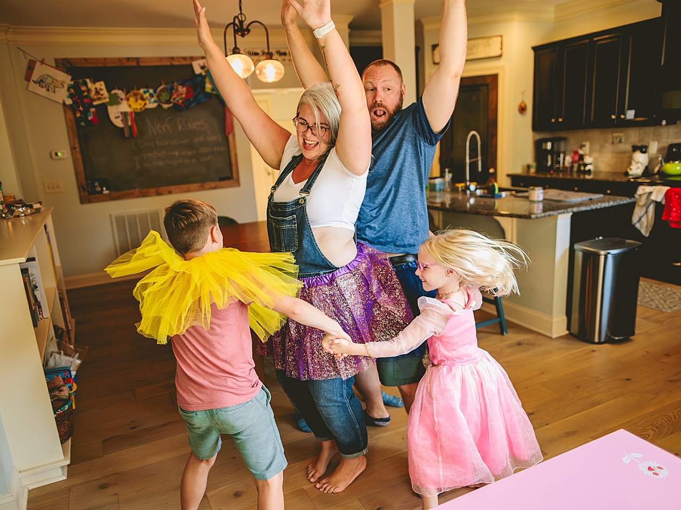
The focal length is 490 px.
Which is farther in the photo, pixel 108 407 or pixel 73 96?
pixel 73 96

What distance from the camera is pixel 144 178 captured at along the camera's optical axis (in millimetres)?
5439

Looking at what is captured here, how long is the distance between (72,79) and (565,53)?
5.24 meters

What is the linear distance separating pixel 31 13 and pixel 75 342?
10.00 feet

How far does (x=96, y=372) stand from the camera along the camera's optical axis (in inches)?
121

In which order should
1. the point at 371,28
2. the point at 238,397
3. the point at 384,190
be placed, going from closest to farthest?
the point at 238,397
the point at 384,190
the point at 371,28

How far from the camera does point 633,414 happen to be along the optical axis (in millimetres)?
2257

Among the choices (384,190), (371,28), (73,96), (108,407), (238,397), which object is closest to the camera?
(238,397)

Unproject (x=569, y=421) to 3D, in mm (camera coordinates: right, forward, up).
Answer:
(1052, 2232, -765)

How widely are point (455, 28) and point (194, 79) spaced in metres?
4.67

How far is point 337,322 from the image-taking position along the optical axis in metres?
1.58

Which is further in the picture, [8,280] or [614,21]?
[614,21]

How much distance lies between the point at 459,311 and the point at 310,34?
5.00 meters

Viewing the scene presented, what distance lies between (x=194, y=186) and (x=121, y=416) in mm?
3586

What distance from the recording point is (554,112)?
18.3 ft

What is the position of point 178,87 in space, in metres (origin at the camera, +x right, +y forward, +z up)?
(-1.79, 5.38, 1.86)

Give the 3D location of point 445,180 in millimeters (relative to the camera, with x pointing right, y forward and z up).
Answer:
(950, 4408, 679)

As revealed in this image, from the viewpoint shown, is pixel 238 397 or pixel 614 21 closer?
pixel 238 397

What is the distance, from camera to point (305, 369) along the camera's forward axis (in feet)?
5.43

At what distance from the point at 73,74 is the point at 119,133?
71cm

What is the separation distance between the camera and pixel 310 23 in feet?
4.23

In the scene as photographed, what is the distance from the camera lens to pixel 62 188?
5.14 m

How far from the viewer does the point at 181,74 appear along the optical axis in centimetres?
541
